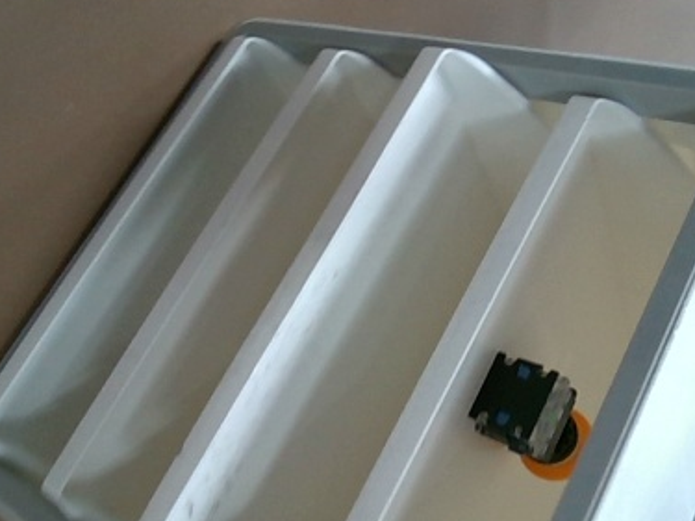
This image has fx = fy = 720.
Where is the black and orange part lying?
It is lying in a compartment of a white divided tray with a grey rim.
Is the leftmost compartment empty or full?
Empty
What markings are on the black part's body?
Small blue marks
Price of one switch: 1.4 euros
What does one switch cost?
1.4 euros
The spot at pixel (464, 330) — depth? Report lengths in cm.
26.8
